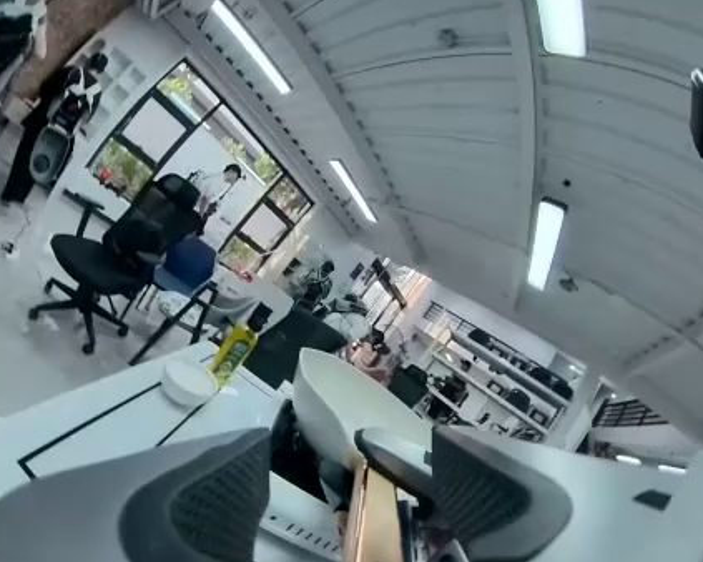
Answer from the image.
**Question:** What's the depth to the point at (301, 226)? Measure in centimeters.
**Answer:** 445.7

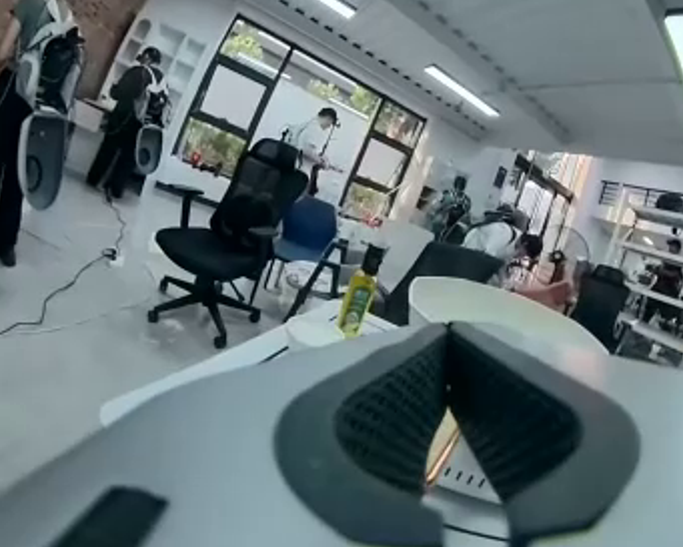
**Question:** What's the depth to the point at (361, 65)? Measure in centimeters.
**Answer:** 363.7

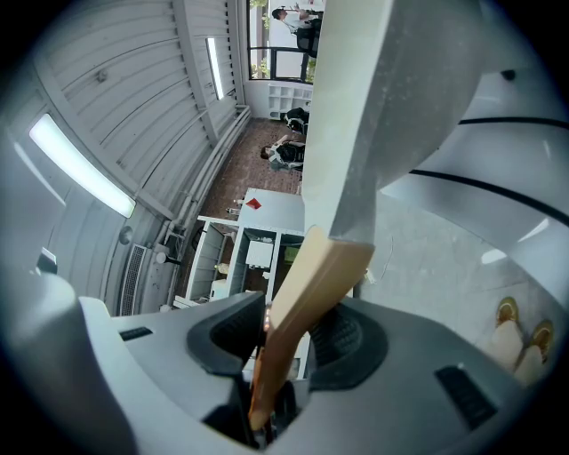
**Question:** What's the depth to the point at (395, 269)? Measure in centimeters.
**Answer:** 88.6

